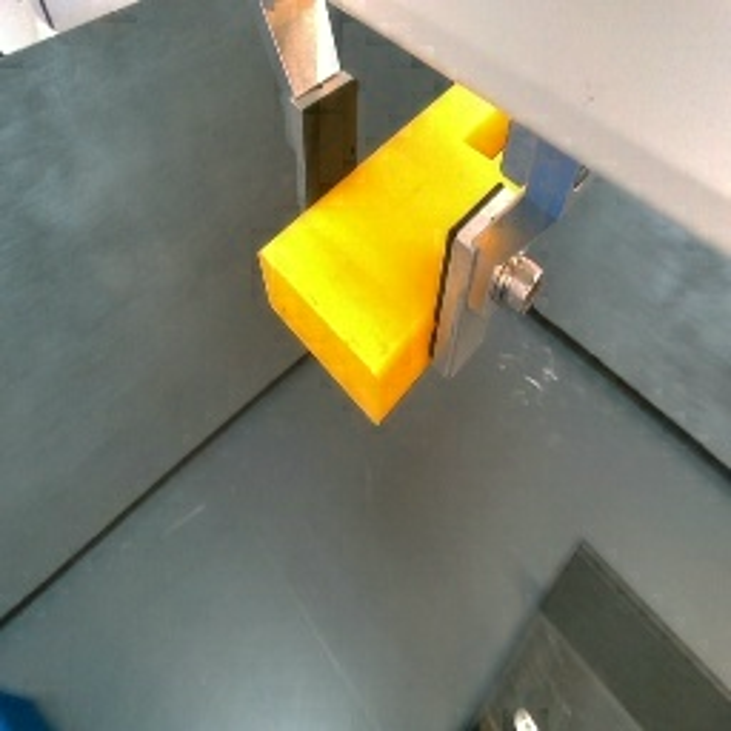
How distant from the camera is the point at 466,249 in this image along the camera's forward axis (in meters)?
0.108

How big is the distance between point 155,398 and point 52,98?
0.147m

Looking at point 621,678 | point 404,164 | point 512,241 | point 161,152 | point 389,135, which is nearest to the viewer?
point 512,241

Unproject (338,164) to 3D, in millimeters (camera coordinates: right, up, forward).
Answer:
(-6, 54, 157)

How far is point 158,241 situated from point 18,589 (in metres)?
0.180

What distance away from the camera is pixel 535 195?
103 mm

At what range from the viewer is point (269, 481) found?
30.7 centimetres

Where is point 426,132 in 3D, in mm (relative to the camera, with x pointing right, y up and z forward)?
(27, 68, 170)

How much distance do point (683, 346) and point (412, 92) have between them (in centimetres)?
25.7

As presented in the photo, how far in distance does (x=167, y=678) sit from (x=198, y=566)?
1.91 inches

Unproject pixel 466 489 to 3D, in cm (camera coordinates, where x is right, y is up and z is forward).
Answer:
(7.4, -6.1, 30.2)

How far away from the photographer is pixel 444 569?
277 millimetres

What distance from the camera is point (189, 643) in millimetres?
260

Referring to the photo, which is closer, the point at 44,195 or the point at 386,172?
the point at 386,172

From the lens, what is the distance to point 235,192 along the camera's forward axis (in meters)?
0.316

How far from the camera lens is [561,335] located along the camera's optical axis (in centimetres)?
36.1

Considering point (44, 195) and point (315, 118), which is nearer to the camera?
point (315, 118)

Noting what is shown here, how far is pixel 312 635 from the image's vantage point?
0.261 m

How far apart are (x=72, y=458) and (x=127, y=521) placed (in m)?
0.046

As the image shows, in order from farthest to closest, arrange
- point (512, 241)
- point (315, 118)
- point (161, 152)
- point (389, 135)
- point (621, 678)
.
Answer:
point (389, 135), point (161, 152), point (621, 678), point (315, 118), point (512, 241)

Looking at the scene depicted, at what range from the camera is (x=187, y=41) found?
297 millimetres

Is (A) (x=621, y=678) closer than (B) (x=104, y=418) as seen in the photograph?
Yes
